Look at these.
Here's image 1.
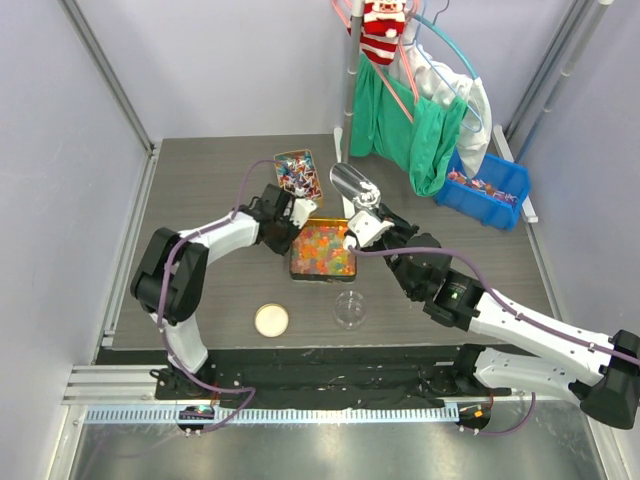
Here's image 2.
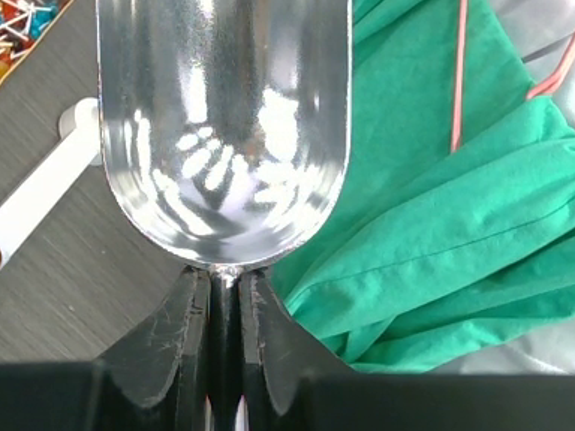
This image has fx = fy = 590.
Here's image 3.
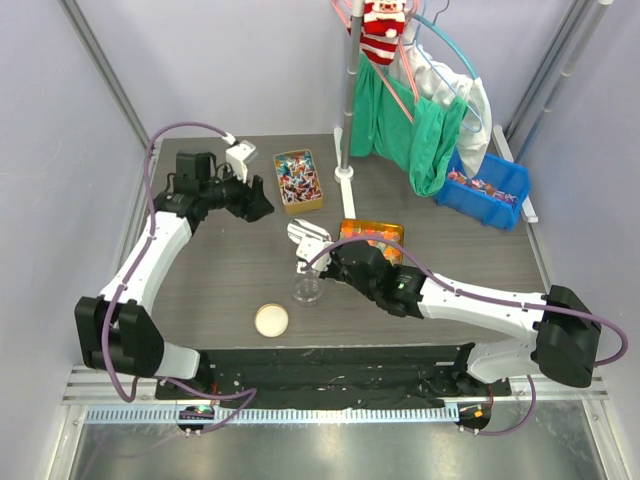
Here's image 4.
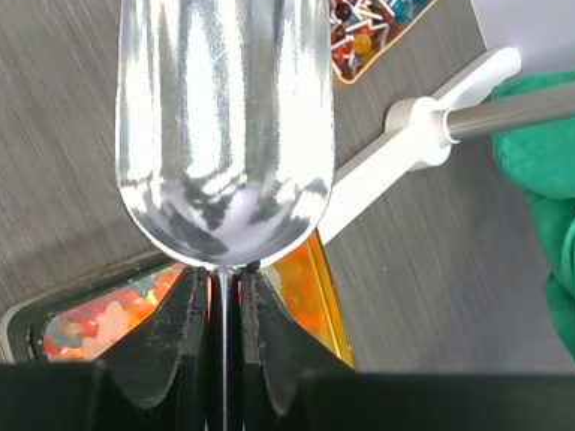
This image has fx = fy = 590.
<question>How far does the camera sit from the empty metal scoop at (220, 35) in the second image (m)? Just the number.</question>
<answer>0.136</answer>
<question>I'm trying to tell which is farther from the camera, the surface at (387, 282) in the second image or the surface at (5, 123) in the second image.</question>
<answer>surface at (5, 123) in the second image</answer>
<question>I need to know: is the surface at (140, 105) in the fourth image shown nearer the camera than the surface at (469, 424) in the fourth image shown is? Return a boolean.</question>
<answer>false</answer>
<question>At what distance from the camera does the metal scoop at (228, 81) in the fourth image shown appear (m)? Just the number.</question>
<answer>0.145</answer>
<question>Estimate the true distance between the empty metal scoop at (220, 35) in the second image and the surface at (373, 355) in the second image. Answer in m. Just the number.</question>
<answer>0.268</answer>
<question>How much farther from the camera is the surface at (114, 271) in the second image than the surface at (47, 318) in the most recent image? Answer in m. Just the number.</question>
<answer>0.265</answer>
